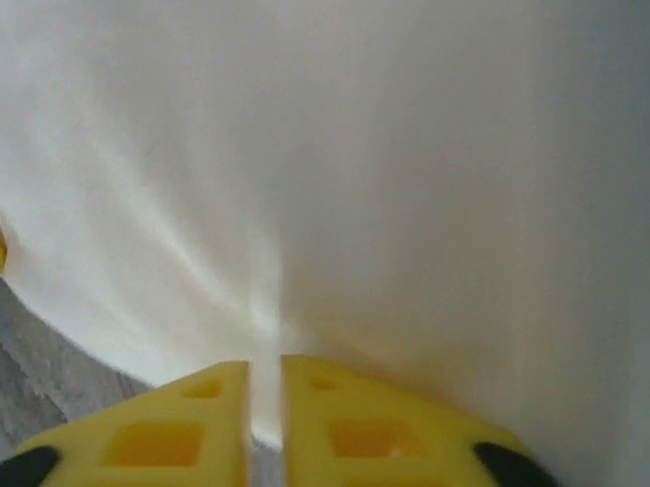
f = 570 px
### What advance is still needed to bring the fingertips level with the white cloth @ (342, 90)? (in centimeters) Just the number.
2

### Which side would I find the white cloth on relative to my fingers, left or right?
right

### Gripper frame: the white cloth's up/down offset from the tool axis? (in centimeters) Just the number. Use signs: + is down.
-4

